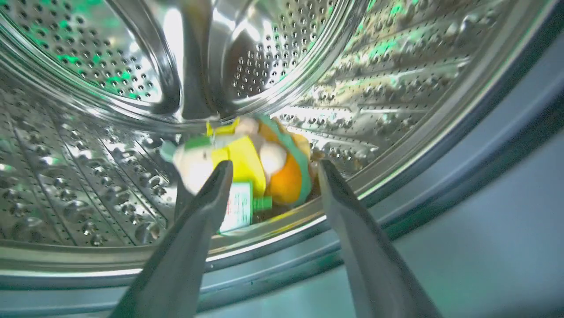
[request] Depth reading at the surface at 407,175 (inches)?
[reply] approx. 5.0 in
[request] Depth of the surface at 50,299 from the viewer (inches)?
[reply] approx. 4.7 in
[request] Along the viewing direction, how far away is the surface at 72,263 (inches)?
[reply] approx. 5.4 in
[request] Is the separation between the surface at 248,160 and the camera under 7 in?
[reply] nope
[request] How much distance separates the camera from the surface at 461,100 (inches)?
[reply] approx. 4.5 in
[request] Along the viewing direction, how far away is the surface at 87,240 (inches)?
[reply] approx. 6.1 in
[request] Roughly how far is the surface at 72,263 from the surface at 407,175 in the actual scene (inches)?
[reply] approx. 8.8 in
